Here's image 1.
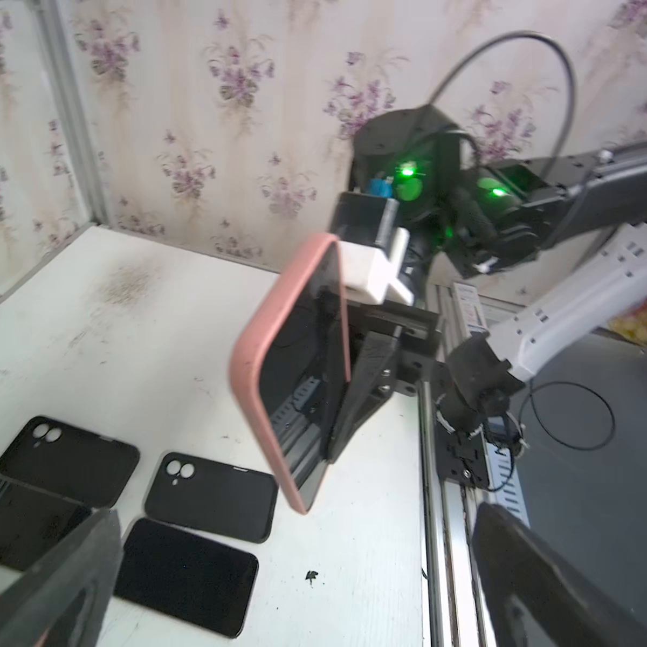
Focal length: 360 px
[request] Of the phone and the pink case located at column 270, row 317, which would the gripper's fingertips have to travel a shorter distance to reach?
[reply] The pink case
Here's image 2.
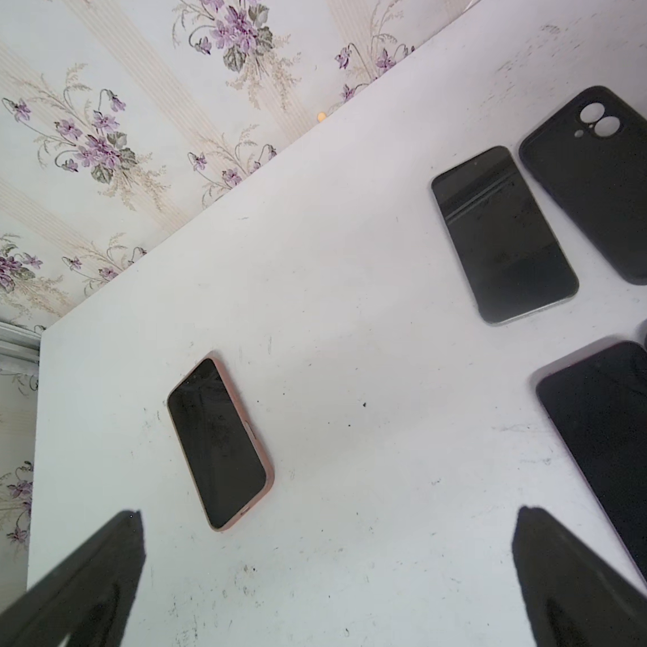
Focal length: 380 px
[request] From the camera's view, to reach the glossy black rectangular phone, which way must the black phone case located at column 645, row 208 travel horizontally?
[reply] Left
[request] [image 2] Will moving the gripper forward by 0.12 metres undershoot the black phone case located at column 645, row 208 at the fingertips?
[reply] Yep
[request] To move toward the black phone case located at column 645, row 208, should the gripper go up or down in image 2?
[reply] Up
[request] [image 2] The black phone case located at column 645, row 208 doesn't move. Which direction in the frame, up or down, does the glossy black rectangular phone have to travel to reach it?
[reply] Up
